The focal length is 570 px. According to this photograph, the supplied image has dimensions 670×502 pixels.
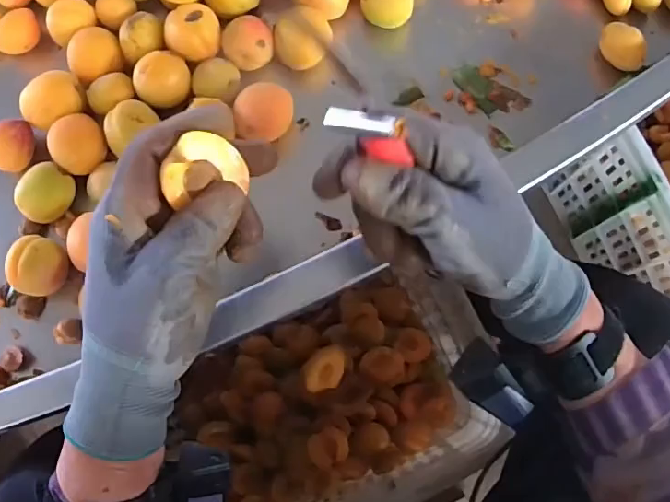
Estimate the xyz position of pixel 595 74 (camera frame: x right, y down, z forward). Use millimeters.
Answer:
(236, -142, 443)

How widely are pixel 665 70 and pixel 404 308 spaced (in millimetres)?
407

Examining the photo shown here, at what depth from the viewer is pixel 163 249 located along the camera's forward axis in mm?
235

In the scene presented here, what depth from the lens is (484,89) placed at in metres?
0.43

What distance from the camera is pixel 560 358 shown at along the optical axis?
0.29m

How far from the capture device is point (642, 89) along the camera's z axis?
0.38 m

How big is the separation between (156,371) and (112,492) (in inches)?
3.02

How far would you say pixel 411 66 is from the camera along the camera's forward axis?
17.70 inches

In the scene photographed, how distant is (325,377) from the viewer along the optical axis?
495 millimetres

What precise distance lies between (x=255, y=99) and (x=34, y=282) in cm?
20.6

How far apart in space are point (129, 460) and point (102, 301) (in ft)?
0.29

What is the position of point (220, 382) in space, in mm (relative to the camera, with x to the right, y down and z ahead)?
(-138, 168, 692)

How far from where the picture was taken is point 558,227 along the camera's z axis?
801mm

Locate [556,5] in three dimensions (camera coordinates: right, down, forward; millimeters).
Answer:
(210, -206, 447)

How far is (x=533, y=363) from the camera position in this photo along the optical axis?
305mm

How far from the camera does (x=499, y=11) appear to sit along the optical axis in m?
0.44
